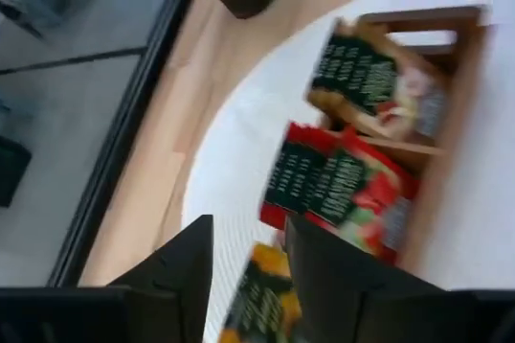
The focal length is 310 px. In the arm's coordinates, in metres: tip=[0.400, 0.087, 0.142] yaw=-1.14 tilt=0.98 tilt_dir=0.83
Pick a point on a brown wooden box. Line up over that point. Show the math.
Brown wooden box: at (426, 161)
Where the gripper would land: (341, 290)
Offset right in the picture ≈ 0.068 m
Offset up in the picture ≈ 0.057 m
Picture right, in the arm's axes = (cos(yaw), sin(yaw)) = (cos(-1.14), sin(-1.14)) = (0.418, -0.909)
Picture up, in the arm's axes = (-sin(yaw), cos(yaw)) = (0.909, 0.418)
Move = offset right × picture right + offset up × picture up = 0.068 × (0.418, -0.909) + 0.057 × (0.909, 0.418) = (0.080, -0.038) m
New position = tip + move = (0.400, 0.087) + (0.080, -0.038) = (0.480, 0.049) m
Length of the move = √(0.080² + (-0.038)²) = 0.089 m
Lined up to begin with (within 0.02 m)? 0.089 ≥ 0.02, so no
